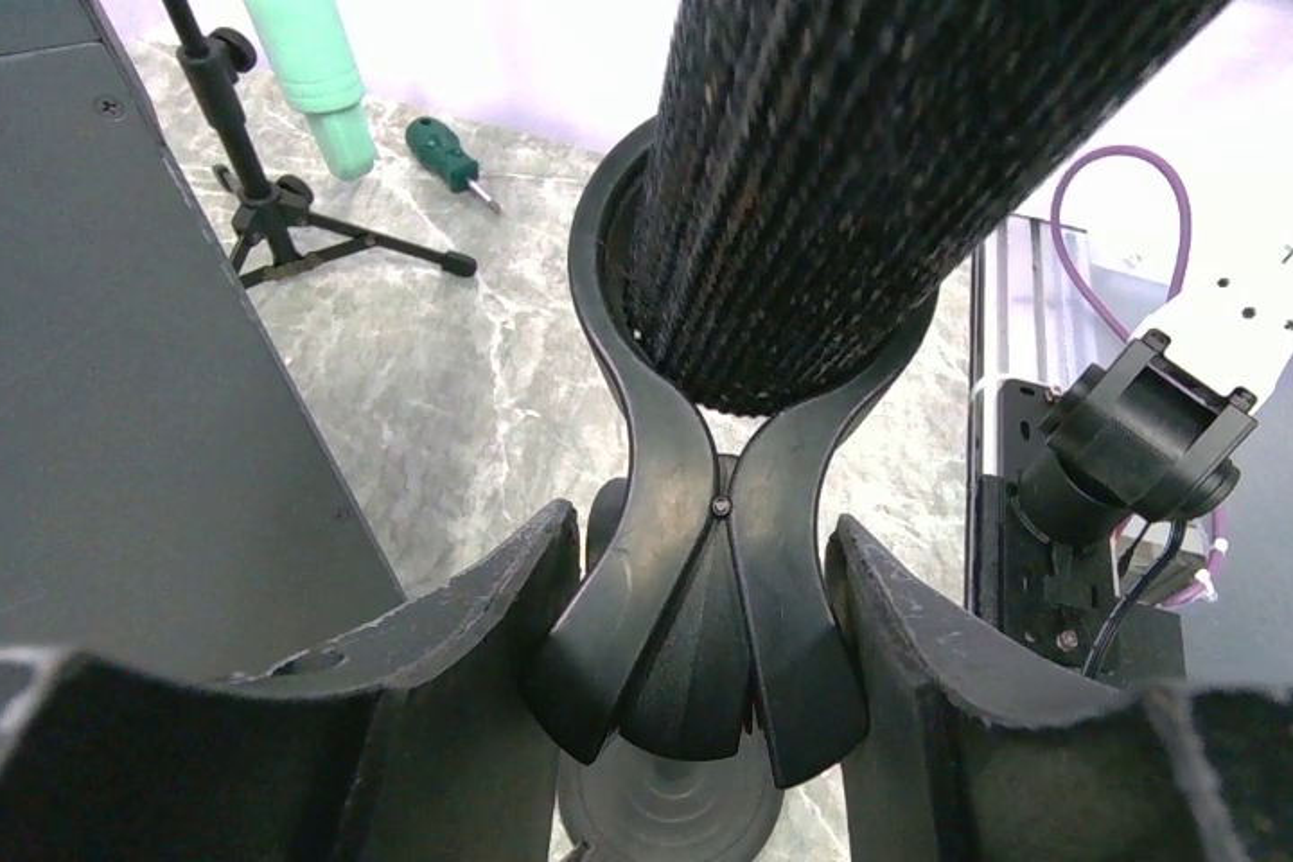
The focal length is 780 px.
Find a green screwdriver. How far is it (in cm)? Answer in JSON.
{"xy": [431, 142], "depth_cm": 56.5}
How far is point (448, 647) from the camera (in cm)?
8.2
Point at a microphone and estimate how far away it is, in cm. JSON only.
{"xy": [311, 49], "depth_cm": 30.9}
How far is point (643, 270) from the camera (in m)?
0.107
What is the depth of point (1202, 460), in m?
0.355
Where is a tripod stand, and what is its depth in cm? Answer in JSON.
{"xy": [216, 58], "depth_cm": 38.4}
